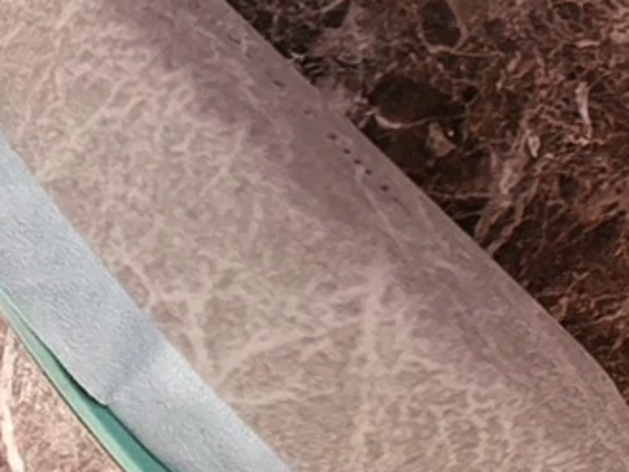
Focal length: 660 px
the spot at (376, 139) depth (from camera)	13.2 cm
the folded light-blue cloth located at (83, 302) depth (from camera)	13.4 cm
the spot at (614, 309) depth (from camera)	12.3 cm
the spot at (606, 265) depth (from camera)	12.3 cm
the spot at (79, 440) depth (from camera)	14.7 cm
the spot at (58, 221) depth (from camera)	13.8 cm
